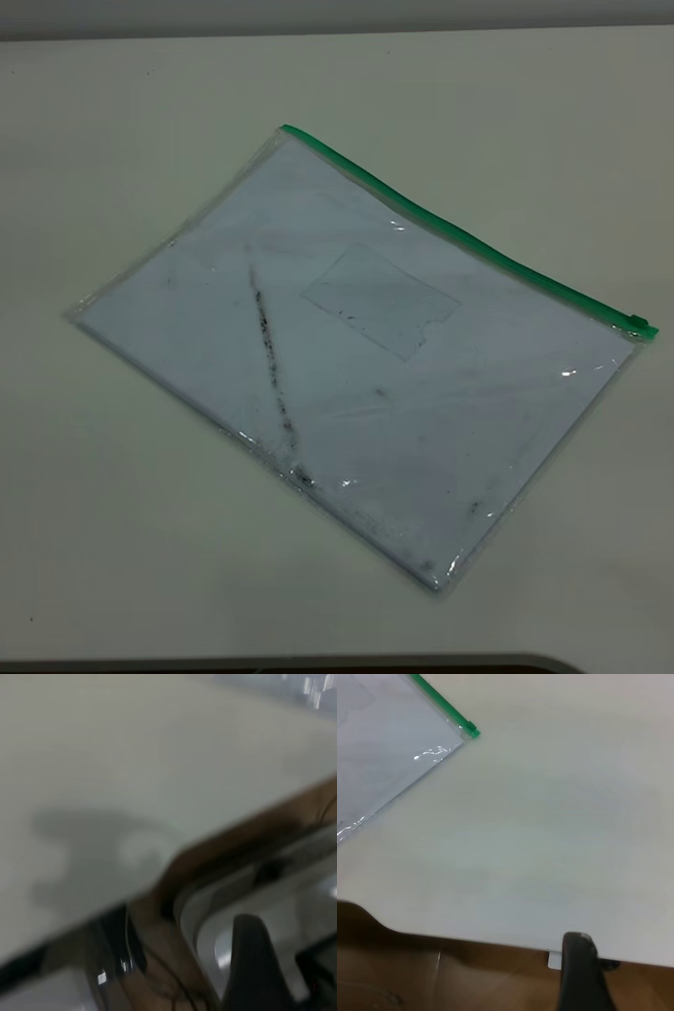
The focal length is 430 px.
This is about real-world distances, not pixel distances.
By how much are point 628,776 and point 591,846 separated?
94mm

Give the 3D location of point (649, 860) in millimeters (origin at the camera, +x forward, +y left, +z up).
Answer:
(457, -152, -19)

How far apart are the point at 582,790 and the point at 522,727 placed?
0.334 ft

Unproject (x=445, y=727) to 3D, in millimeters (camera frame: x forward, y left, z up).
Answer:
(494, 69, 132)

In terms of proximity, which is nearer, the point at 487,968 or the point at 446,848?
the point at 446,848

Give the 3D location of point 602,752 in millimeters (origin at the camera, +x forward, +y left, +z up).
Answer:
(490, -110, 102)

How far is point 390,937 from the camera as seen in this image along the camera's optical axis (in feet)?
3.31

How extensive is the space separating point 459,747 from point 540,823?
5.03 inches

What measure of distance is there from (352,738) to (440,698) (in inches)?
4.37

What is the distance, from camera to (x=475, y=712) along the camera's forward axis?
0.50 metres

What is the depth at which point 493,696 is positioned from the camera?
507 millimetres

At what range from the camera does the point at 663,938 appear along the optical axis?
0.43 meters

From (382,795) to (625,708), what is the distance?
0.972ft

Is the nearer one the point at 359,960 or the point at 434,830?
the point at 434,830

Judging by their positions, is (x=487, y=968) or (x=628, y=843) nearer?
(x=628, y=843)

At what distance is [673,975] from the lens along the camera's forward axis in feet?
3.37

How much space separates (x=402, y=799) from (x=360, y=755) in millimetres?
73

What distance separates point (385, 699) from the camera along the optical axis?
19.75 inches

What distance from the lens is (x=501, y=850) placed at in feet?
1.50

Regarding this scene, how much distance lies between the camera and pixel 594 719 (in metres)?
0.50

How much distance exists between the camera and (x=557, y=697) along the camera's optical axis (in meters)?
0.51
